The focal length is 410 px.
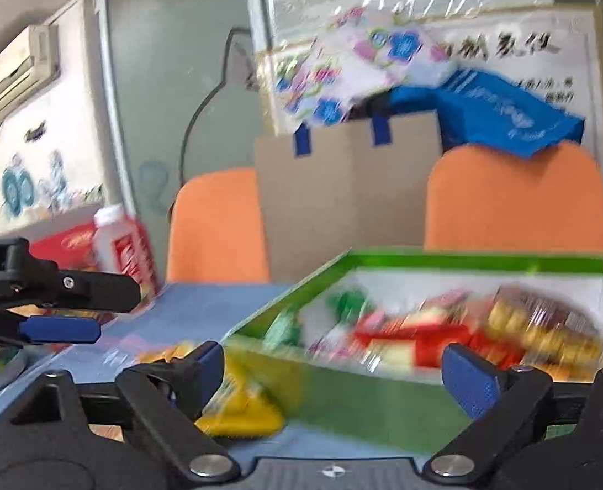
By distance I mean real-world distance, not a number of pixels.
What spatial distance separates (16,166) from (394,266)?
231.5cm

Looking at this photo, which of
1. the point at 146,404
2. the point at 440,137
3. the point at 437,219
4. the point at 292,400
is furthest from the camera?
the point at 440,137

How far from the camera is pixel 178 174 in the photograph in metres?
1.39

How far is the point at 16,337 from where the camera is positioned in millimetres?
208

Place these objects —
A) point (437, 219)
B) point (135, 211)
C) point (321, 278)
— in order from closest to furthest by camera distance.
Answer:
point (321, 278)
point (437, 219)
point (135, 211)

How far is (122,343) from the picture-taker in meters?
0.46

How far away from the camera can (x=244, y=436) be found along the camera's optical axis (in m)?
0.28

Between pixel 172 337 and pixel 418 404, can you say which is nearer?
pixel 418 404

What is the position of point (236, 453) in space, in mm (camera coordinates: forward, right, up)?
(259, -48, -145)

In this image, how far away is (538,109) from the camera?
72.4cm

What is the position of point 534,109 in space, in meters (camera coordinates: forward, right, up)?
(0.727, 0.482, 0.286)

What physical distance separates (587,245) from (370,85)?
0.53 m

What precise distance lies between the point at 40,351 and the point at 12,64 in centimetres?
171.6

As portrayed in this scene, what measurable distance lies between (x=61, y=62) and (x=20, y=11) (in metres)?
0.34

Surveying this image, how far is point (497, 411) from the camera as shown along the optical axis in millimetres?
68

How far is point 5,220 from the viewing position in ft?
6.96

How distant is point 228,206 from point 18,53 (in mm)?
1421

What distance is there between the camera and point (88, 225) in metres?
0.55

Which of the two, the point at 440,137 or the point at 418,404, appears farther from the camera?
the point at 440,137

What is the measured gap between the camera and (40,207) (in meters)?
1.89

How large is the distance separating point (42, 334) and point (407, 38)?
35.12 inches

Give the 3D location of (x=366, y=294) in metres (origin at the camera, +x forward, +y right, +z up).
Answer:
(0.447, 0.071, -0.054)

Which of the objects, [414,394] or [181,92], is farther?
[181,92]
